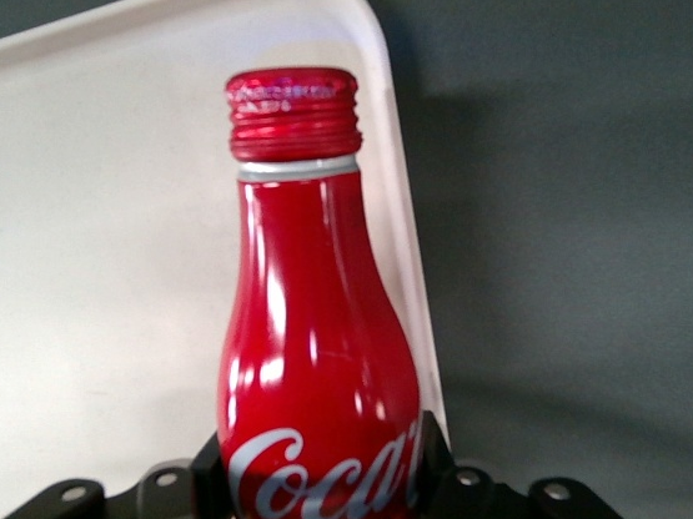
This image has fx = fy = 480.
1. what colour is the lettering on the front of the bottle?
the lettering is white.
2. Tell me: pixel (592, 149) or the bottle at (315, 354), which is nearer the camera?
The bottle at (315, 354).
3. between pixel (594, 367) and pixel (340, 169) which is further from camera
Pixel (594, 367).
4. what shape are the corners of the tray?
rounded
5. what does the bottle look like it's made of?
shiny metal, probably aluminium
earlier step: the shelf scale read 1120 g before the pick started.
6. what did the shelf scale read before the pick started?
1120 g
